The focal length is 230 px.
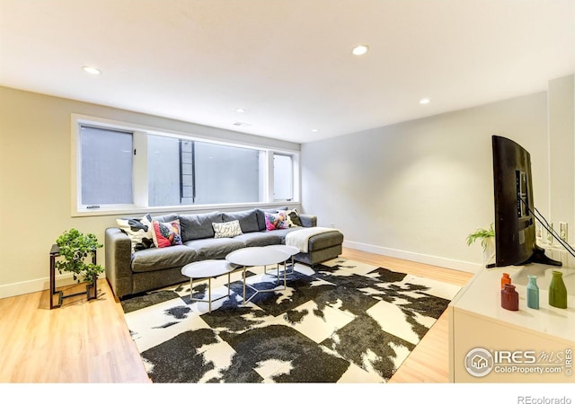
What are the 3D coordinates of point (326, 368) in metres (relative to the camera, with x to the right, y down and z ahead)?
(0.26, 1.11, 1.51)

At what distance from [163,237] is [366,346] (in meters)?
2.73

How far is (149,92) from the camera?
271 centimetres

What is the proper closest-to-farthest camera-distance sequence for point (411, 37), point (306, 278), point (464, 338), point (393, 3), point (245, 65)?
1. point (464, 338)
2. point (393, 3)
3. point (411, 37)
4. point (245, 65)
5. point (306, 278)

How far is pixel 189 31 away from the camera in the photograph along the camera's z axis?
1663mm

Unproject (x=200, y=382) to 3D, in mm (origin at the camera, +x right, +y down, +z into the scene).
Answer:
(-534, 1114, 1403)

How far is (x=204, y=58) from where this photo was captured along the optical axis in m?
2.01

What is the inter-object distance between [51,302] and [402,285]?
3869 mm

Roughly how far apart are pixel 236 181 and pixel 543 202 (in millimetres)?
4753

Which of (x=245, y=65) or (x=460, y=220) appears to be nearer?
(x=245, y=65)

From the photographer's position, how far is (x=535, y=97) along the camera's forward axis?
2781 millimetres

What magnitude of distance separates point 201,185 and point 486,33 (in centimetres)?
422

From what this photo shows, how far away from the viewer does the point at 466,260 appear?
3355 mm

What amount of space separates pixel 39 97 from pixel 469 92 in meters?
5.13

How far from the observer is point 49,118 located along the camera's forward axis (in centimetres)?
277

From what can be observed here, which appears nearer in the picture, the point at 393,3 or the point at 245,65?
the point at 393,3

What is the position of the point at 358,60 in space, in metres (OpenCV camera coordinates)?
(0.63, -1.27, 2.05)

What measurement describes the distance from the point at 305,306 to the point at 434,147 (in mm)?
3159

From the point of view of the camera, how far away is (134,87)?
2562mm

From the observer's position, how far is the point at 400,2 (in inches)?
55.2

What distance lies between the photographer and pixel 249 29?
1639 millimetres

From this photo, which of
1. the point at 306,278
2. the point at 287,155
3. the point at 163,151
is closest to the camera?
the point at 306,278
